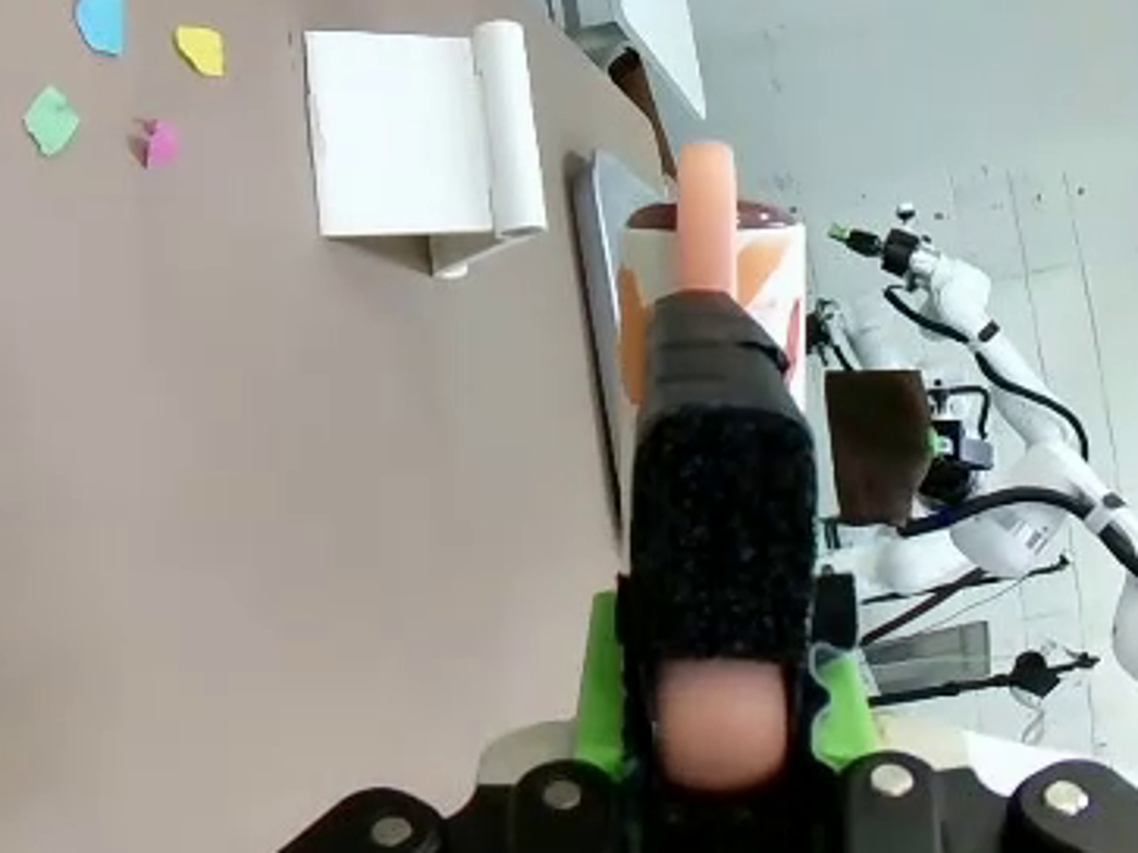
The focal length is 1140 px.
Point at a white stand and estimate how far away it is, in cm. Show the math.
Pixel: (424, 142)
Opposite edges: (315, 159), (537, 144)
Size in the image = √((537 - 315)² + (159 - 144)²) = 223 px
True size ≈ 10.8 cm
Depth = focal length × true size / size in the image = 1140 × 10.8 / 223 = 55.2 cm
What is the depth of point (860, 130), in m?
3.844
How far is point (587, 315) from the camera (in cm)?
86.4
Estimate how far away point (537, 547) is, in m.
0.697
